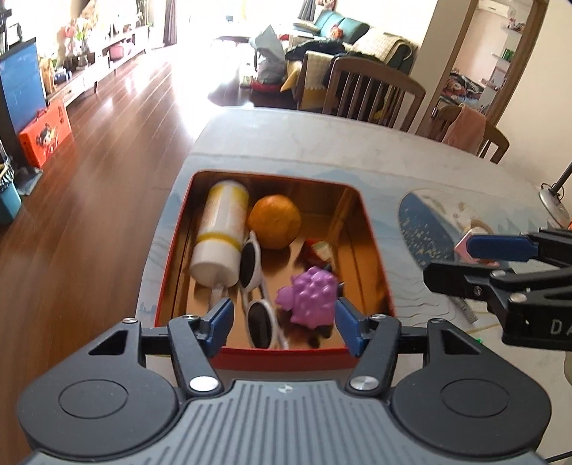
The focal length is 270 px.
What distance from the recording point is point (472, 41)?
3.077 meters

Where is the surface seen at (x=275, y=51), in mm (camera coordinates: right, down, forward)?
(-88, -1549, 1971)

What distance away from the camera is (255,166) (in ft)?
1.288

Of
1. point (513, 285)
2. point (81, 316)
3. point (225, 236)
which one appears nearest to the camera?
point (513, 285)

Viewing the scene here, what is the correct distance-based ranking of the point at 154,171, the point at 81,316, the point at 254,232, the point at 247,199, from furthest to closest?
the point at 154,171 > the point at 81,316 > the point at 247,199 > the point at 254,232

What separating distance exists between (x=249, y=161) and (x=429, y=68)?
2.123 m

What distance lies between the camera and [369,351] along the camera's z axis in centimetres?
7.4

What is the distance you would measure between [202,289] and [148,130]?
1925 millimetres

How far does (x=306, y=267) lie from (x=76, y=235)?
4.343 feet

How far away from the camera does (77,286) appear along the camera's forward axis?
3.020ft

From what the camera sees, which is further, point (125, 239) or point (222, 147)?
point (125, 239)

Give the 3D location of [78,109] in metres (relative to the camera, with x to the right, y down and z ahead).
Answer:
(-1.943, -1.170, 1.819)

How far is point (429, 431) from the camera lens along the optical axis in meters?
0.038

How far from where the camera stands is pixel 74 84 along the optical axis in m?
1.591

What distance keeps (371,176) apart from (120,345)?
1.395 ft

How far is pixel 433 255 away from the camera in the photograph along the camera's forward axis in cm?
34.2

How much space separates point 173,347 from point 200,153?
36.5cm

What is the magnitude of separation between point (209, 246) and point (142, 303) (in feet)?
0.301

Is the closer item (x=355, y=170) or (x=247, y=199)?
(x=247, y=199)

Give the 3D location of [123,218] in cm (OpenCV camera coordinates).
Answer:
(-81.8, -7.6, 120.3)

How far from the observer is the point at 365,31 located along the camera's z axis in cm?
217.1

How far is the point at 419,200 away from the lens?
418mm

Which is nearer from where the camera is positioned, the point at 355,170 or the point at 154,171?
the point at 355,170
